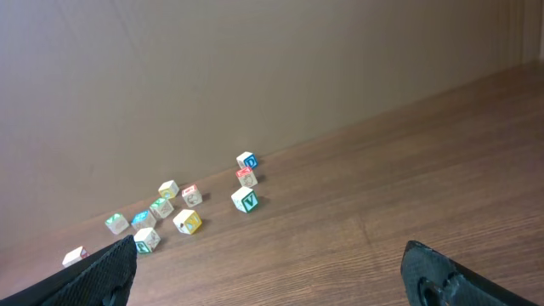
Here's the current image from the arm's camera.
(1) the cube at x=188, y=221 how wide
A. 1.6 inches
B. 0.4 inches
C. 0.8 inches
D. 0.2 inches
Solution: A. 1.6 inches
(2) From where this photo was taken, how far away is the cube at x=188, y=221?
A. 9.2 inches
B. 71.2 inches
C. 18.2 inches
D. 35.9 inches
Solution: C. 18.2 inches
